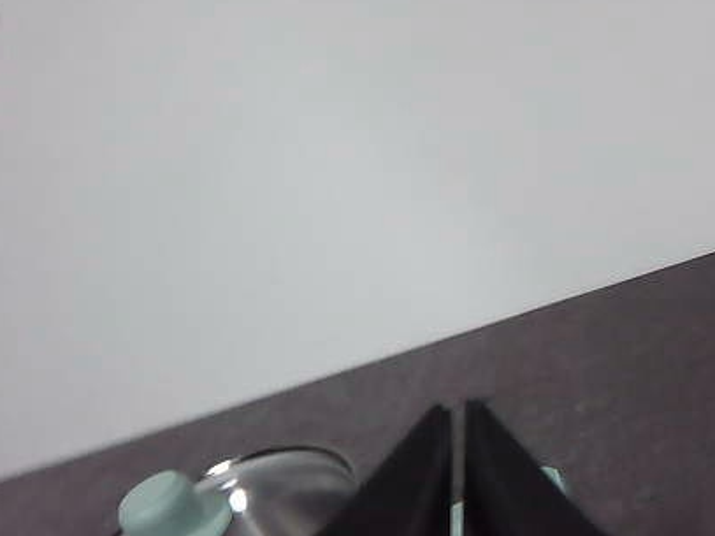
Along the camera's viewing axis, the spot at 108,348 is 94.7cm out.
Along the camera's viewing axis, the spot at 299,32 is 74.1cm out.
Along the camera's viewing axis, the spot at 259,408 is 90.6cm out.
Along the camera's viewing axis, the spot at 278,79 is 76.6cm out.
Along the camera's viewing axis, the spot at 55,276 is 92.9cm out.
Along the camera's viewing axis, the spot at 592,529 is 8.2cm out.
